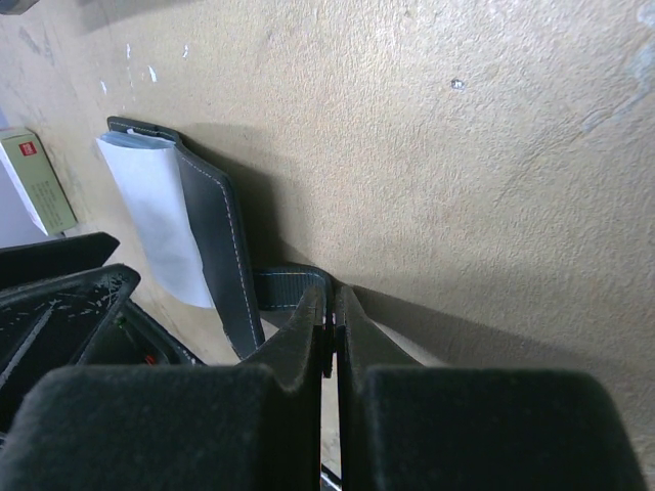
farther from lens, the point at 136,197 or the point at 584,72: point at 136,197
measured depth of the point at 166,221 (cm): 21
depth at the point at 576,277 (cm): 9
